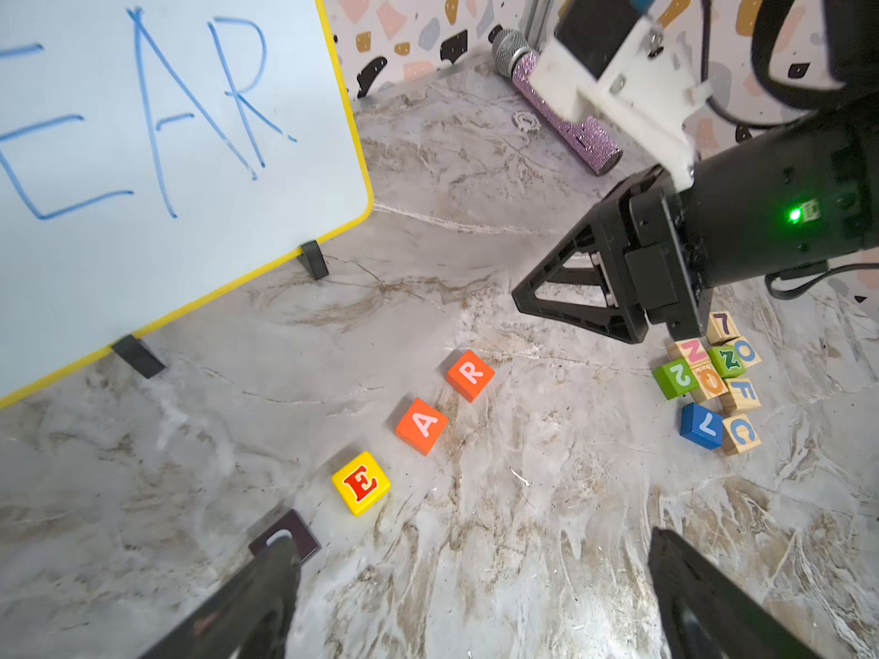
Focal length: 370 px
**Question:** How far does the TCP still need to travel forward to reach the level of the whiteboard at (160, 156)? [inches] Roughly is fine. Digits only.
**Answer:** 7

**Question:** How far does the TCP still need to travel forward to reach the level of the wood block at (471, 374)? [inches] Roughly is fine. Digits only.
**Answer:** 8

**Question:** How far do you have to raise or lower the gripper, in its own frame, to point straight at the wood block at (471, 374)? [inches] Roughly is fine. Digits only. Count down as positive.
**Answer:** 3

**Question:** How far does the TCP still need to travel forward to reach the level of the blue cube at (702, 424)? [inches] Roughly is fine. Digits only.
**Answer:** 8

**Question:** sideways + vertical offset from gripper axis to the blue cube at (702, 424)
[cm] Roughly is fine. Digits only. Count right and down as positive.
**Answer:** [20, 12]

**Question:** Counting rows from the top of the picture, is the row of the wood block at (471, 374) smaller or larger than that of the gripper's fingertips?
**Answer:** smaller

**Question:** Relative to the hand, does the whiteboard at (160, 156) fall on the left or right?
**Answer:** left

